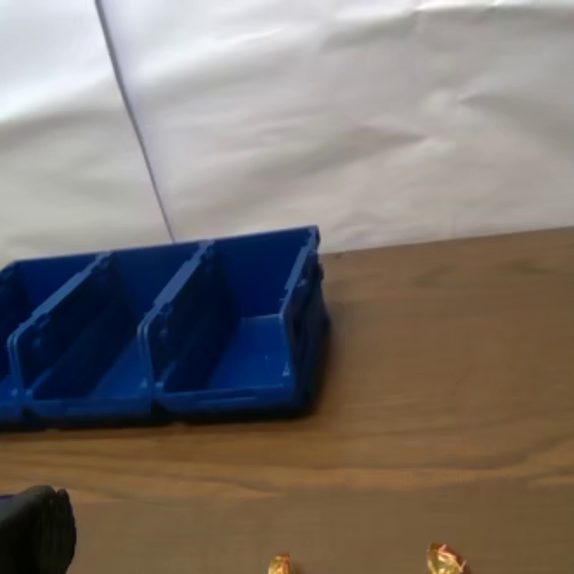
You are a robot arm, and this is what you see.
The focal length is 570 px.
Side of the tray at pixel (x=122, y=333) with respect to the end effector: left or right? For the tray at pixel (x=122, y=333), it's left.
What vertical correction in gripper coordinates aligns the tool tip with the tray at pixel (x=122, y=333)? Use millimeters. Move the gripper 175 mm down.
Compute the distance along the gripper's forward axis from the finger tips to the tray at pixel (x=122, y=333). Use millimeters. The tray at pixel (x=122, y=333) is 356 mm ahead.
